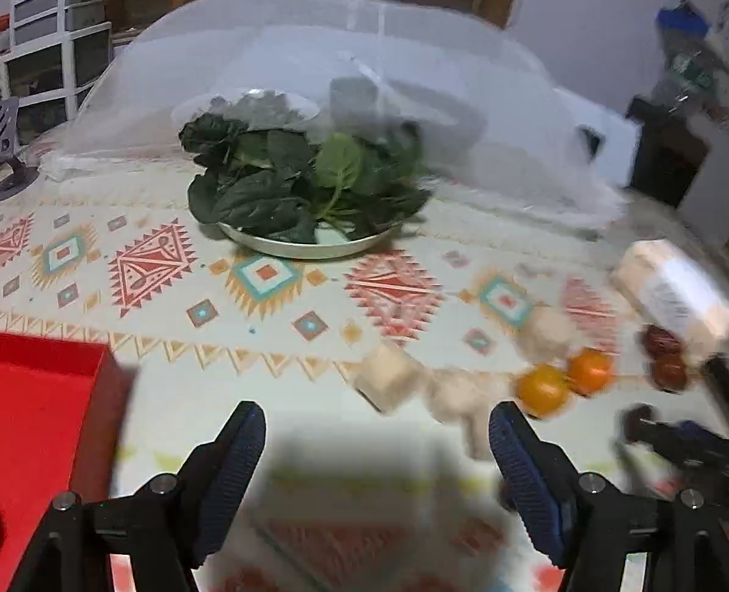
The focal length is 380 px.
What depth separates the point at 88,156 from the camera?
328mm

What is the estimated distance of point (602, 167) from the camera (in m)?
0.83

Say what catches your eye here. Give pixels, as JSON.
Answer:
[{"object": "mesh food cover", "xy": [357, 76]}]

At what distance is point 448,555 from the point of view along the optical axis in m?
0.14

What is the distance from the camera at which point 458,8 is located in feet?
3.54

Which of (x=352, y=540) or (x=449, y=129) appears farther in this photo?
(x=449, y=129)

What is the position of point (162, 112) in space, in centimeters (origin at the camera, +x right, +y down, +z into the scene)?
(-23.6, -21.4, 35.3)

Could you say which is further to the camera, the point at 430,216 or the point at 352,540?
the point at 430,216

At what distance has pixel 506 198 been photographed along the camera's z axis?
1.265ft

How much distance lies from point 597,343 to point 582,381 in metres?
0.07

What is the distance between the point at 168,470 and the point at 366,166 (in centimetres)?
23.7

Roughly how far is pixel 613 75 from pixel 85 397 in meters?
1.80

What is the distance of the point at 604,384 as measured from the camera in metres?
0.21

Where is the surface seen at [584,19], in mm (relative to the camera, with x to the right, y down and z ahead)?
(822, -1068, 954)

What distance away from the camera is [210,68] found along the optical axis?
36.4cm

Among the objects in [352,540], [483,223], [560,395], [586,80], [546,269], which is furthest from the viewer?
[586,80]

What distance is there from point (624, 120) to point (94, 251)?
1.15m

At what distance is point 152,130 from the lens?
0.35 metres
